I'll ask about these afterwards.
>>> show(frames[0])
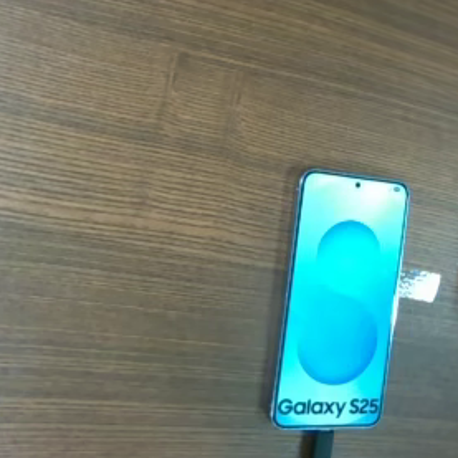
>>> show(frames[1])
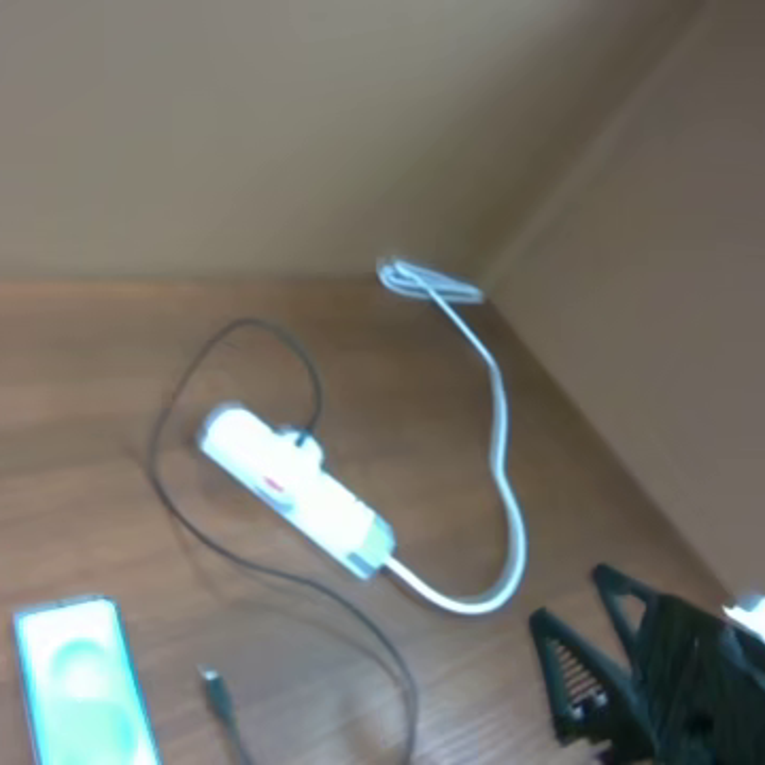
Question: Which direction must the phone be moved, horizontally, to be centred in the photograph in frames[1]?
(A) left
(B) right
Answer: B

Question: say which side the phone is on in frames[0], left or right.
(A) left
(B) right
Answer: B

